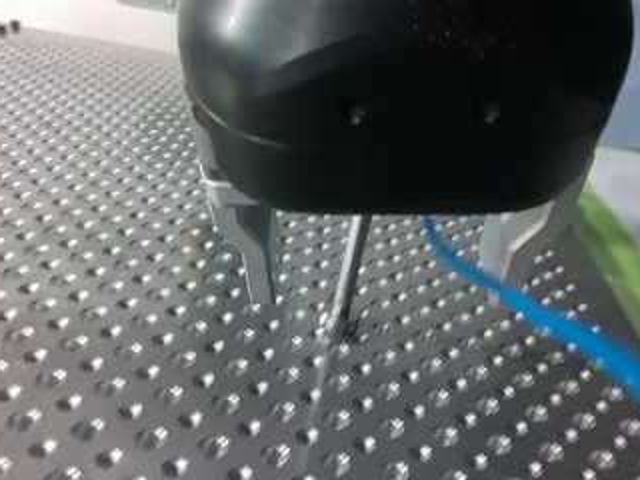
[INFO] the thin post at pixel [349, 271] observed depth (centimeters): 25.4
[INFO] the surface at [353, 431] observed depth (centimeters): 21.2
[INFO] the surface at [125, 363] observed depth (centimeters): 22.5
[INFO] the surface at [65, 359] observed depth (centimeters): 22.2
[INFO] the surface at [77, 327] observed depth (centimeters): 23.8
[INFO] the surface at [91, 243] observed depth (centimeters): 29.5
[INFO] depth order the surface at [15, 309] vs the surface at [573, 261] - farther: surface at [573, 261]
